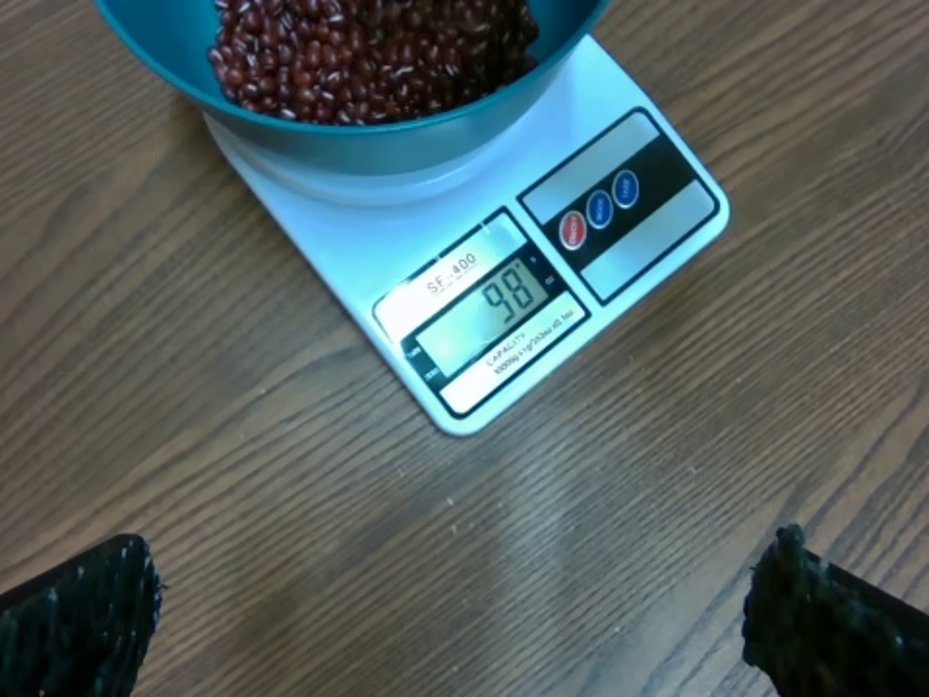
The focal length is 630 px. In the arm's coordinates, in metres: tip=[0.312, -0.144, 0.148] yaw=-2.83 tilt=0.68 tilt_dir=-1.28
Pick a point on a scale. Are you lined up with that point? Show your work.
Scale: at (490, 254)
Spot straight below the gripper: (456, 522)
Error right in the image ~ 0.012 m
Error up in the image ~ 0.102 m
Image right, in the arm's axes = (cos(yaw), sin(yaw)) = (cos(-2.83), sin(-2.83)) = (-0.952, -0.307)
Image up, in the arm's axes = (-sin(yaw), cos(yaw)) = (0.307, -0.952)
Move = error right * image right + error up * image up = 0.012 * (-0.952, -0.307) + 0.102 * (0.307, -0.952) = (0.020, -0.101) m
New position = tip + move = (0.312, -0.144) + (0.020, -0.101) = (0.332, -0.245) m
Length of the move = sqrt(0.020**2 + (-0.101)**2) = 0.103 m
Lined up (within 0.02 m)? 0.103 >= 0.02, so no
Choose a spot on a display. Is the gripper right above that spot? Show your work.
Display: at (511, 293)
Spot straight below the gripper: (456, 522)
Error right in the image ~ 0.021 m
Error up in the image ~ 0.088 m
Image right, in the arm's axes = (cos(yaw), sin(yaw)) = (cos(-2.83), sin(-2.83)) = (-0.952, -0.307)
Image up, in the arm's axes = (-sin(yaw), cos(yaw)) = (0.307, -0.952)
Move = error right * image right + error up * image up = 0.021 * (-0.952, -0.307) + 0.088 * (0.307, -0.952) = (0.007, -0.090) m
New position = tip + move = (0.312, -0.144) + (0.007, -0.090) = (0.319, -0.234) m
Length of the move = sqrt(0.007**2 + (-0.090)**2) = 0.090 m
Lined up (within 0.02 m)? 0.090 >= 0.02, so no
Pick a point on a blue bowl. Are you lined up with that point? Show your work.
Blue bowl: at (366, 148)
Spot straight below the gripper: (456, 522)
Error right in the image ~ -0.027 m
Error up in the image ~ 0.109 m
Image right, in the arm's axes = (cos(yaw), sin(yaw)) = (cos(-2.83), sin(-2.83)) = (-0.952, -0.307)
Image up, in the arm's axes = (-sin(yaw), cos(yaw)) = (0.307, -0.952)
Move = error right * image right + error up * image up = -0.027 * (-0.952, -0.307) + 0.109 * (0.307, -0.952) = (0.059, -0.095) m
New position = tip + move = (0.312, -0.144) + (0.059, -0.095) = (0.371, -0.239) m
Length of the move = sqrt(0.059**2 + (-0.095)**2) = 0.112 m
Lined up (within 0.02 m)? 0.112 >= 0.02, so no
